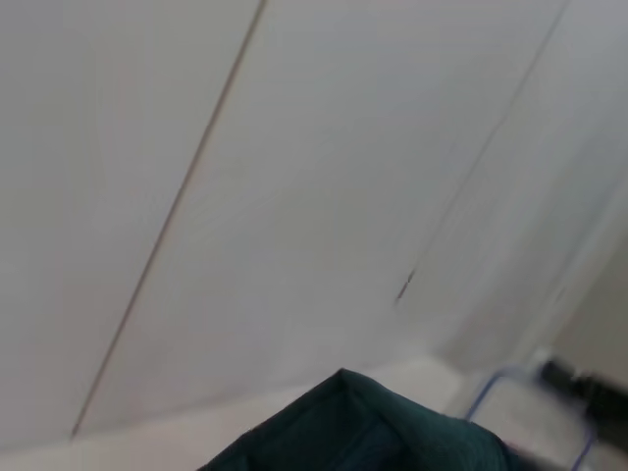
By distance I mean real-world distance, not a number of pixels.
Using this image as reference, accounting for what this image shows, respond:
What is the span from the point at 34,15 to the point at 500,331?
1027 mm

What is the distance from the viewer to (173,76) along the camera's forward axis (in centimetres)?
31.4

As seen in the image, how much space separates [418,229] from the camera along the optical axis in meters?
0.628

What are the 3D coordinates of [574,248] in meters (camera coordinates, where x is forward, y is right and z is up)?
(1.188, 0.526, -0.020)

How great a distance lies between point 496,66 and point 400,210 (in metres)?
0.159

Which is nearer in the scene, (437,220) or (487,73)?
(487,73)

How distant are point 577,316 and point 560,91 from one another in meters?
1.078

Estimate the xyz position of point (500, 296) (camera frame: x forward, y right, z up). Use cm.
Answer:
(99.6, 32.1, -9.7)

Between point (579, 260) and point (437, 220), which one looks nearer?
point (437, 220)

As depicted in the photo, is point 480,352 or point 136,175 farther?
point 480,352

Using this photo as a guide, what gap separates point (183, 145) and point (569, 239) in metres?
0.956

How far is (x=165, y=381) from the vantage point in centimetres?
45.6

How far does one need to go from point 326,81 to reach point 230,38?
0.302ft

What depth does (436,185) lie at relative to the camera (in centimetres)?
60.2

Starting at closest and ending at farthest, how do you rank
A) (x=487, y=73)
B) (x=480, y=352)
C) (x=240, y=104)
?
(x=240, y=104) → (x=487, y=73) → (x=480, y=352)

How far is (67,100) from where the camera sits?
0.280 m

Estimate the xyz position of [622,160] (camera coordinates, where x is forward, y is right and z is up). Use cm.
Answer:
(108.5, 56.6, 14.1)

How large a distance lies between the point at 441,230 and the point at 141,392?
37.6cm

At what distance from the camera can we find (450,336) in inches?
36.11

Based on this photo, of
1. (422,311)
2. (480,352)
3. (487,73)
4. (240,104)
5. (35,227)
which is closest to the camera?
(35,227)

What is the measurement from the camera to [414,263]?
26.33 inches

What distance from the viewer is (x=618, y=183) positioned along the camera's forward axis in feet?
3.804

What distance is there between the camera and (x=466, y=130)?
587 mm
